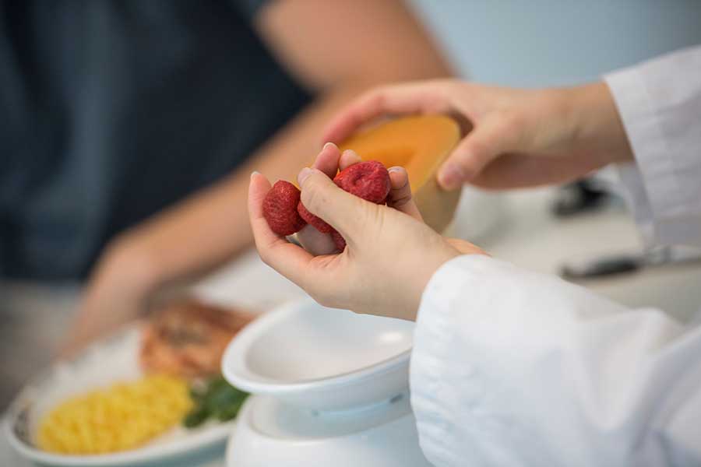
The cantaloupe piece located at (417, 159) has a depth from the camera of 0.77 m.
From the cantaloupe piece located at (417, 159) to the white ceramic bowl located at (322, 356) it is 0.16 m.
In the real scene, point (263, 230) and point (199, 314) are separated by 0.31 m, point to point.
The z-distance from the camera to the white ceramic bowl located at (322, 356) is 0.78 m.
Point (263, 230) has a depth from the camera of 0.68 m.
Of point (573, 218) and point (517, 315), the one nearer the lens is point (517, 315).
